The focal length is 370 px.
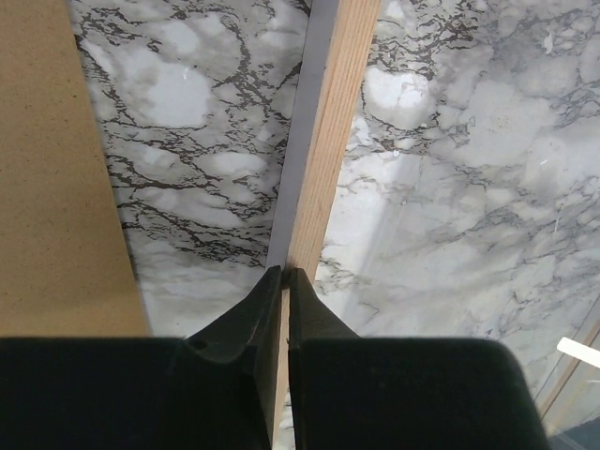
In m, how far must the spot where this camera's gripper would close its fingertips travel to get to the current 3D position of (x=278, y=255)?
0.01

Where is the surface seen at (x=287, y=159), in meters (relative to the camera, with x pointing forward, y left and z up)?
(0.145, 0.006, 0.027)

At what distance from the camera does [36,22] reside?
100 mm

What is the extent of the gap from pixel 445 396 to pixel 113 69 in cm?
12.6

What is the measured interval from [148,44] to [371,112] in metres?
0.09

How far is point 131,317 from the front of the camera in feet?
0.50

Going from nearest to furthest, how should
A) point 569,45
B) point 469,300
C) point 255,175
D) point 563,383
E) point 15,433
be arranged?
1. point 15,433
2. point 255,175
3. point 569,45
4. point 469,300
5. point 563,383

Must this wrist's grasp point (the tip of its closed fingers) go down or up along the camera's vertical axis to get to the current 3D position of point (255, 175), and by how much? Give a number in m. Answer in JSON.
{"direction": "up", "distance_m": 0.040}

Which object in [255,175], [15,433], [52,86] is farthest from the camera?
[255,175]

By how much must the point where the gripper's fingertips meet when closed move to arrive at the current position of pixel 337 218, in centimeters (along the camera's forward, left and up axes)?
(2.3, -2.3, 2.4)

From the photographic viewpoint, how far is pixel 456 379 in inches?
1.23

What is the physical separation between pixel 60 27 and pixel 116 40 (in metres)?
0.01

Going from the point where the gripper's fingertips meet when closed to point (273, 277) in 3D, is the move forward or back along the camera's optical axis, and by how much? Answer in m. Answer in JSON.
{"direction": "back", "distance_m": 0.019}

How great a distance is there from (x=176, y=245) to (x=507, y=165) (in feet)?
0.58

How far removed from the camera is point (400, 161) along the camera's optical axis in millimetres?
171

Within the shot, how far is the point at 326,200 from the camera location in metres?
0.14

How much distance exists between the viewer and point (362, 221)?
0.18 metres

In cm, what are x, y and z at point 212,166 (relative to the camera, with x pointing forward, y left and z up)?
(13.9, 3.4, 2.4)

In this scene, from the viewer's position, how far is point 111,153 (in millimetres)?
124

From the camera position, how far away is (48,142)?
0.11 meters

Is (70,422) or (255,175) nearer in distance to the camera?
(70,422)

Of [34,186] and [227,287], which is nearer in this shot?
[34,186]

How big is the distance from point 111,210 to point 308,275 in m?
0.08

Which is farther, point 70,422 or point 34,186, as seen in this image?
point 34,186

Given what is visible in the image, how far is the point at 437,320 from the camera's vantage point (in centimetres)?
24.1

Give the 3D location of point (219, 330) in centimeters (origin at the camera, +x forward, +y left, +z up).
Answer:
(8.4, 1.9, -2.3)

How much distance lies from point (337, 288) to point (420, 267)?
0.05 m
